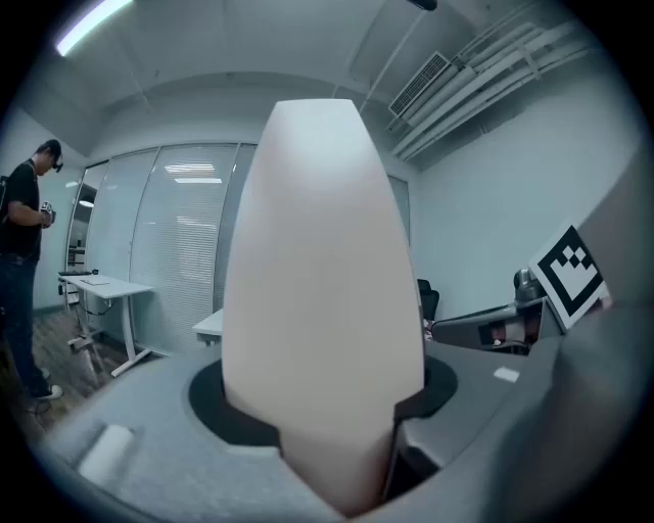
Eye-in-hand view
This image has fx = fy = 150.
Are the camera and pixel x=191, y=249 separated by more than 2 ft? Return a boolean.
=> true
Are the camera and pixel x=206, y=159 separated by more than 8.8 ft? Return a boolean.
=> false
Are the camera and pixel x=412, y=174 separated by more than 20 ft? Return a boolean.
=> false
Are the camera and pixel x=461, y=319 separated by more than 0.76 ft? Return a boolean.
=> false
